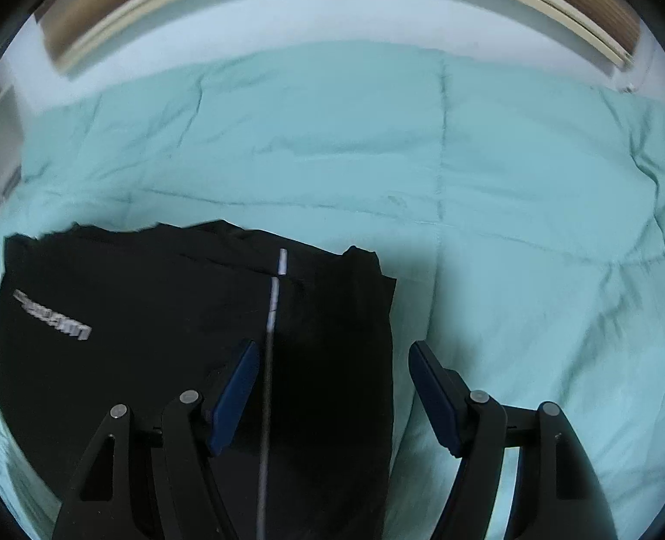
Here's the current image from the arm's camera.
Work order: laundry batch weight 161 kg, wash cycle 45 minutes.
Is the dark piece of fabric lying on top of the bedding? Yes, it is lying on top of the bedding.
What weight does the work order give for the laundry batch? The laundry batch weight is given as 161 kg.
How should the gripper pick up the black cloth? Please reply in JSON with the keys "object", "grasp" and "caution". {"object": "black cloth", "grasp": "pinch a raised fold near its top edge and lift slowly", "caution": "avoid catching the bedding underneath"}
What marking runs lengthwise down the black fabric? A thin white stripe runs down it.
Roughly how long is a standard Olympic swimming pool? 50 metres
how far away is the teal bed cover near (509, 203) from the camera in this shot Approx. 21.1 centimeters.
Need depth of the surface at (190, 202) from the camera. Approx. 23.2 centimeters.
